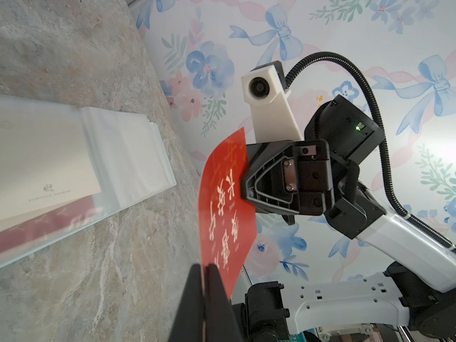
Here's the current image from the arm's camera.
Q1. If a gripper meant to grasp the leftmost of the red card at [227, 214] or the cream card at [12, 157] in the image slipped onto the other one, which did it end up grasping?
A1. the red card

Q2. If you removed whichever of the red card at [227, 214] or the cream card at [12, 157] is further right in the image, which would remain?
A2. the cream card

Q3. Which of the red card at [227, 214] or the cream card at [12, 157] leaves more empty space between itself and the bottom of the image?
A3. the cream card

